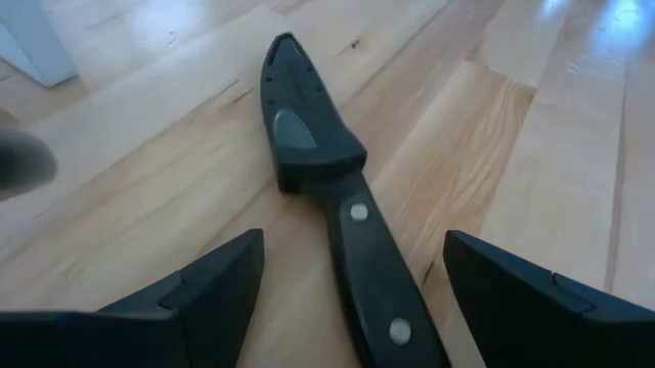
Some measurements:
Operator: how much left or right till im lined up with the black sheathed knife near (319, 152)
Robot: That's 1.4 cm left.
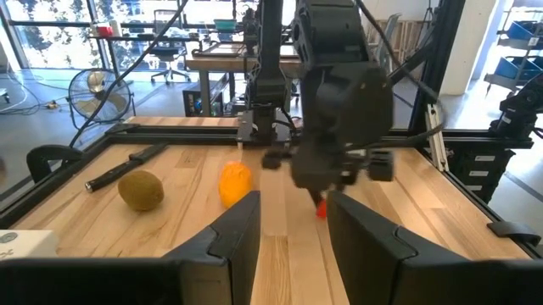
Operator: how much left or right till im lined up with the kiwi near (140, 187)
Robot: That's 21.2 cm left.
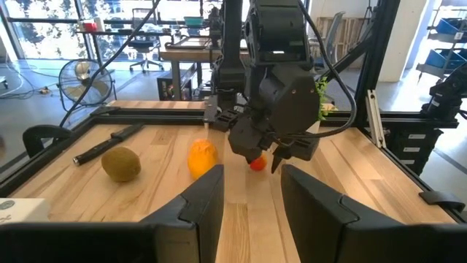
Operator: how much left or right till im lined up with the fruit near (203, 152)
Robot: That's 7.0 cm left.
